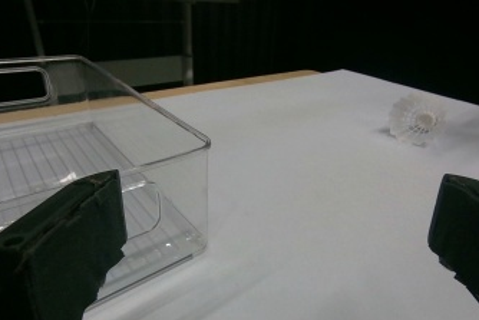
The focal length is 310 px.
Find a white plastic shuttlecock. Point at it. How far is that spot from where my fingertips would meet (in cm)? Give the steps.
Where the fingertips would meet: at (274, 193), depth ≈ 11.4 cm
White plastic shuttlecock: at (418, 112), depth ≈ 39.1 cm
Ahead = object depth − fingertip depth = 39.1 − 11.4 = 27.7 cm
Right of the fingertips ≈ 20.5 cm
Down from the fingertips ≈ -8.3 cm
Total distance = √(ahead² + right² + down²) = √(27.7² + 20.5² + (-8.3)²) = 35.4 cm
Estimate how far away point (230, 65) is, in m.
1.588
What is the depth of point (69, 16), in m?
1.296
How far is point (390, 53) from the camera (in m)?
0.922
